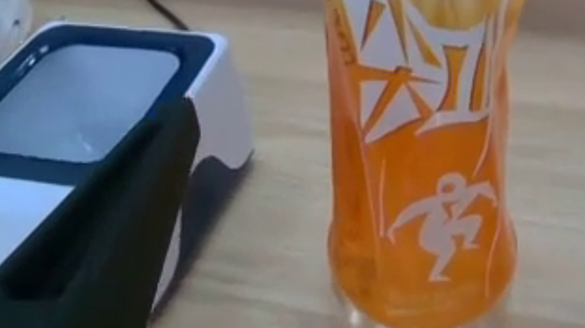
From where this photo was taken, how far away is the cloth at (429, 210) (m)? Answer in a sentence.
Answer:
I'd need a view that shows the cloth, and this one doesn't.
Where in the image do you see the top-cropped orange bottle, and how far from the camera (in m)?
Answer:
(426, 178), 0.162 metres
